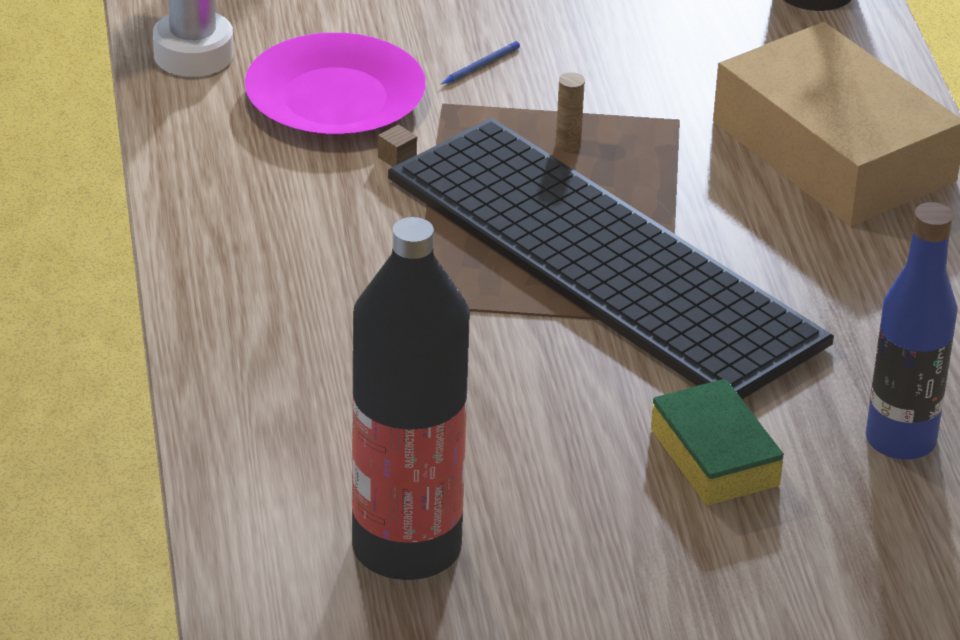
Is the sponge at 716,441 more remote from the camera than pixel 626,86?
no
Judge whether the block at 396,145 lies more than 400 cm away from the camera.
no
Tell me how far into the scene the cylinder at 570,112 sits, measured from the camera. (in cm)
290 cm
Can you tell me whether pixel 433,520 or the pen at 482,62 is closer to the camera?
pixel 433,520
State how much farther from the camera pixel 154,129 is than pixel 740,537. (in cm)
42 cm
